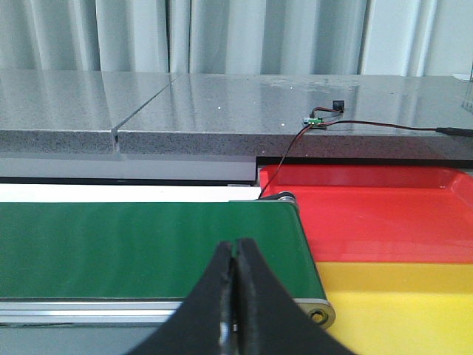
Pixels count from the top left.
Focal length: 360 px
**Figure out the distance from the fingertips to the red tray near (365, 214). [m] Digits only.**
0.445

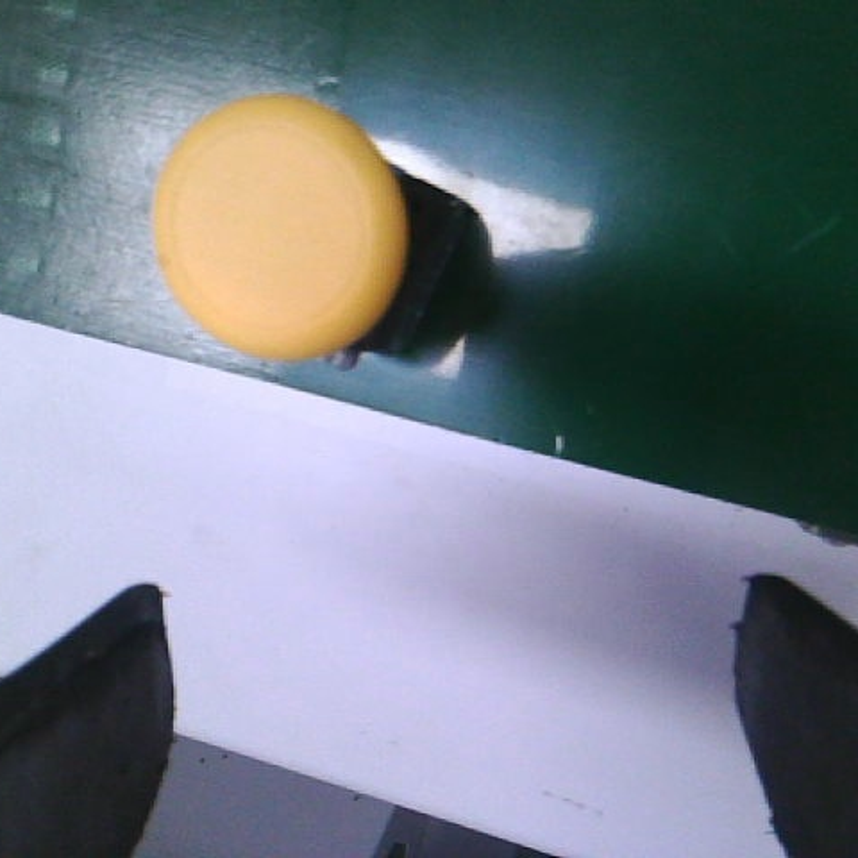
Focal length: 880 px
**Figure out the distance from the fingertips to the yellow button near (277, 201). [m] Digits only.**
0.064

